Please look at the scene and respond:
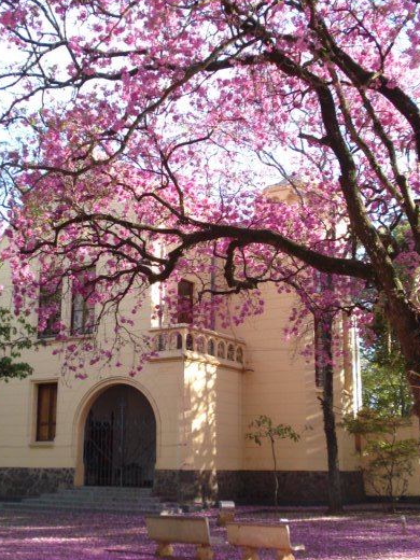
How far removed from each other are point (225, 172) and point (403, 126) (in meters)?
3.82

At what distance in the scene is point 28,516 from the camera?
15709 mm

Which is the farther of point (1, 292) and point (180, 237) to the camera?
point (1, 292)

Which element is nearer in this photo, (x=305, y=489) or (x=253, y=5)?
(x=253, y=5)

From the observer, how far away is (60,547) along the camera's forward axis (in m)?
10.2

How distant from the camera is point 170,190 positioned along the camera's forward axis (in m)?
13.7

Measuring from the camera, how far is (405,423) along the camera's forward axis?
19.3 m

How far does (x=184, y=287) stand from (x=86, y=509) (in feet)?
20.6

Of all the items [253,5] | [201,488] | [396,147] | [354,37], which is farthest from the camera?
[201,488]

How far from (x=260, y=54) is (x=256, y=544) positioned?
5.92m

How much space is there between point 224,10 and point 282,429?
1104 cm

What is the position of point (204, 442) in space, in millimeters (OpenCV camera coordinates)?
(-144, 3941, 17236)

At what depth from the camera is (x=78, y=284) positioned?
12191mm

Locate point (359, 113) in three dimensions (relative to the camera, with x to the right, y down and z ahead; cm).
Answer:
(240, -267, 1142)

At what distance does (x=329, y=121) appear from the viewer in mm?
8724

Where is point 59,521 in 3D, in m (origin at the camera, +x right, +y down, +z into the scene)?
(-3.04, 4.89, 14.32)

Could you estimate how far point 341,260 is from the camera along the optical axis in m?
8.33

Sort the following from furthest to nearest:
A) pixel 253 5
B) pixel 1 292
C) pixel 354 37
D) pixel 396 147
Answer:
pixel 1 292, pixel 396 147, pixel 354 37, pixel 253 5

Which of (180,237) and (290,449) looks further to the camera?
(290,449)

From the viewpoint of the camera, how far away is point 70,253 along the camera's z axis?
38.3 ft

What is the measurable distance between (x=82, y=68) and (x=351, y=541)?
8073 millimetres

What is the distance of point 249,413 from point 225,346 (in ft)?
6.76

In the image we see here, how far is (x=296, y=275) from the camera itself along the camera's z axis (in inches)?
492
